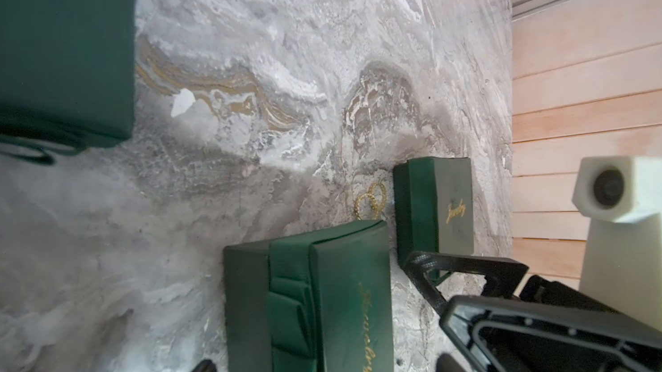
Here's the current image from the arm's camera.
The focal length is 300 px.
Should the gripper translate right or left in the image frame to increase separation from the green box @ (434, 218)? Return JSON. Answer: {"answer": "left"}
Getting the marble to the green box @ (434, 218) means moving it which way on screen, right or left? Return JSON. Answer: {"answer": "right"}
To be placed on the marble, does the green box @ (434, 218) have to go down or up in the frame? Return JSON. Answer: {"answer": "up"}
